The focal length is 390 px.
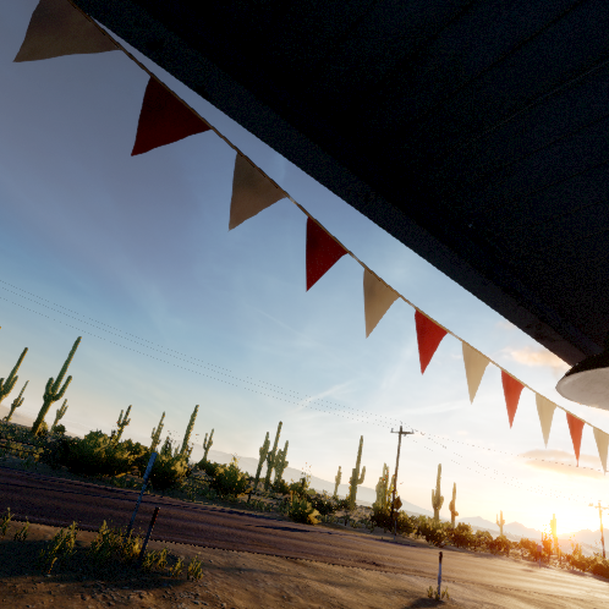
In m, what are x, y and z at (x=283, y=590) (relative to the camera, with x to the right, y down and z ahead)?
(-0.45, 5.56, 7.67)

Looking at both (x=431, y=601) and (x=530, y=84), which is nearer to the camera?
(x=530, y=84)

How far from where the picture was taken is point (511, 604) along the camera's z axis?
1304cm

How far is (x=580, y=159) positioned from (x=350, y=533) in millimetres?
23799

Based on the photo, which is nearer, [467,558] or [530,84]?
[530,84]

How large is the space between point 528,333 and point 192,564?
693cm

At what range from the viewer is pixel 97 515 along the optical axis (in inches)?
373

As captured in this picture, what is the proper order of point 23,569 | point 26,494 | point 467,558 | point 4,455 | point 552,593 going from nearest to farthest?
point 23,569 → point 26,494 → point 4,455 → point 552,593 → point 467,558

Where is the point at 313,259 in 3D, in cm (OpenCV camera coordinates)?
(4, -25, 215)

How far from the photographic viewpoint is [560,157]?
97.9 inches

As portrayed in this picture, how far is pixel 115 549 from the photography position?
7.05m

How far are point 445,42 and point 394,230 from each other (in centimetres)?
122

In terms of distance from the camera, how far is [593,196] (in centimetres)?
270

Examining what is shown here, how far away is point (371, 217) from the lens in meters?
2.88

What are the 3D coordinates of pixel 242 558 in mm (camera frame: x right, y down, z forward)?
(-1508, 6016, 9274)

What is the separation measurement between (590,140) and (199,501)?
68.9ft

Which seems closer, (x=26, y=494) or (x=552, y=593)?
(x=26, y=494)

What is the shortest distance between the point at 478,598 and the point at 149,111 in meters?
15.7

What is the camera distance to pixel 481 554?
32.8 meters

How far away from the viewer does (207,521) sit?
42.7 ft

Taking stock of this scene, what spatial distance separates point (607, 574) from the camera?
44.0 metres

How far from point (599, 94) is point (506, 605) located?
15.6 m

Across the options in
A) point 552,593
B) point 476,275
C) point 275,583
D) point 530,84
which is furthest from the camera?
point 552,593
